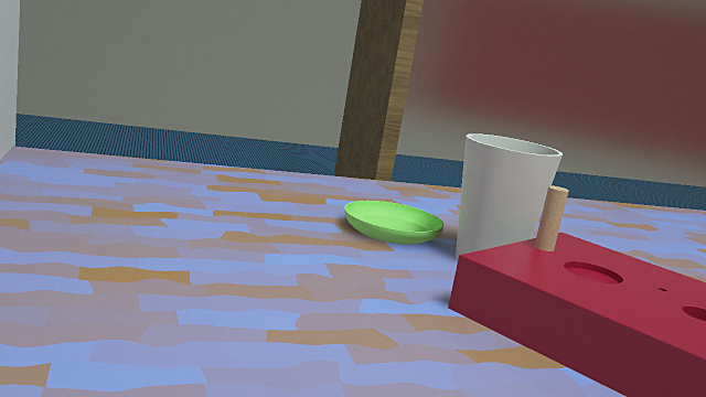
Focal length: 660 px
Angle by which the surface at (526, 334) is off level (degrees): 90 deg
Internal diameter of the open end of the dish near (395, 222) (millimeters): 89 millimeters
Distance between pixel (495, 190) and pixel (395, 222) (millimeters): 135 millimeters
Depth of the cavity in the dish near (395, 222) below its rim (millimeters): 13 millimeters
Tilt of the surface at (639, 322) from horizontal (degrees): 0 deg
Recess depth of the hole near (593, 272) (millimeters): 5 millimeters
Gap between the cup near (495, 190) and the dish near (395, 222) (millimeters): 18 millimeters
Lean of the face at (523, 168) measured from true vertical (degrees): 7 deg
